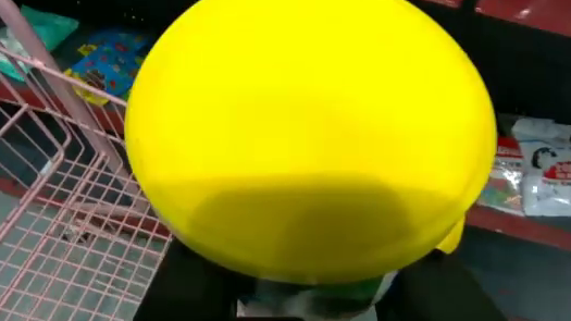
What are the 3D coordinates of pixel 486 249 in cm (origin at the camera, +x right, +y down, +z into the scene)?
(65.3, 29.1, 116.3)

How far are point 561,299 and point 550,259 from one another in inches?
4.94

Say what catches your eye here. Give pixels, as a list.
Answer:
- yellow lid [310, 127]

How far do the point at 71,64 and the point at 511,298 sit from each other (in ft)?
4.49

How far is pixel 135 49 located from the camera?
2.617 ft

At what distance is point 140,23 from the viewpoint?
83.7cm

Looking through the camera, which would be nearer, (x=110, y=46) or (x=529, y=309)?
(x=110, y=46)

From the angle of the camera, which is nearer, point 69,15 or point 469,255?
point 69,15

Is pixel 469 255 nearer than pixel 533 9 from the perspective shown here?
No

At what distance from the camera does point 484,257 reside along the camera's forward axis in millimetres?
1149

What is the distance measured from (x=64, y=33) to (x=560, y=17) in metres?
0.90

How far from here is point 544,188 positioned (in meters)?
0.76

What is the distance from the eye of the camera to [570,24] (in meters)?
0.41

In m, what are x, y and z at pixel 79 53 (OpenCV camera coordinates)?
(-0.452, -0.234, 0.763)

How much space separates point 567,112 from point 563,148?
13.3 centimetres

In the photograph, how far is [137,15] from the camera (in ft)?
2.70

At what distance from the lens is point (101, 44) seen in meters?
0.79

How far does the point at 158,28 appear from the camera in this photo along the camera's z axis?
841mm
